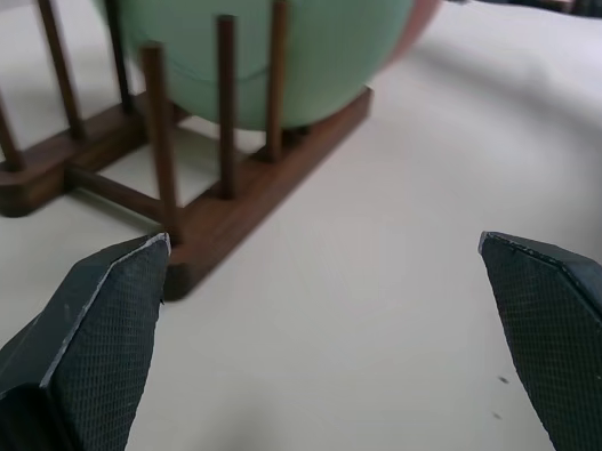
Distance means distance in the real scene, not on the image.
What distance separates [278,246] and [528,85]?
0.288m

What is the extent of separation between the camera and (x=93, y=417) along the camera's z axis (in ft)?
0.210

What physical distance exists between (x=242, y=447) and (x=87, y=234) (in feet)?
0.362

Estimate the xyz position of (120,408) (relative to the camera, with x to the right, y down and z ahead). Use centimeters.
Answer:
(-2.9, 3.0, 7.3)

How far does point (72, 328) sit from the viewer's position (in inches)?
2.40

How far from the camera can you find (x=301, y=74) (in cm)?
18.8

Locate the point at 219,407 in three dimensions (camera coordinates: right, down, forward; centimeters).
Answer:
(-2.4, 5.3, 13.2)

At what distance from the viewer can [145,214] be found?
18.6 cm

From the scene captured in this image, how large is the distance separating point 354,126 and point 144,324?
21.0 centimetres

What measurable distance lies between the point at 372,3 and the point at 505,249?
0.374 feet

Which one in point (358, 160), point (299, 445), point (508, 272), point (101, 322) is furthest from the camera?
point (358, 160)

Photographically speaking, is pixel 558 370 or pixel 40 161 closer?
pixel 558 370

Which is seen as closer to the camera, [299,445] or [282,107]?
[299,445]

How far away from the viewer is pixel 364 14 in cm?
16.7

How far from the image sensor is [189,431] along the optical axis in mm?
125

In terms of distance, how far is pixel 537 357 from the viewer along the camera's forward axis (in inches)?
3.23

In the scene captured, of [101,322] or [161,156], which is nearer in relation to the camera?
[101,322]

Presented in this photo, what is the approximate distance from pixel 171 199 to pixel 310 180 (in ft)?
0.312

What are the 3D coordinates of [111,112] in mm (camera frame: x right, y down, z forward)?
(-101, -60, 233)

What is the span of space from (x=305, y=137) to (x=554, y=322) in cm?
16.7

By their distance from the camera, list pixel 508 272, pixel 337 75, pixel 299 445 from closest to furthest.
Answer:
1. pixel 508 272
2. pixel 299 445
3. pixel 337 75

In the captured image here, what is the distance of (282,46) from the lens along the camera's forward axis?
0.172m

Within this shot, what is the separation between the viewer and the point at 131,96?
23.1 cm
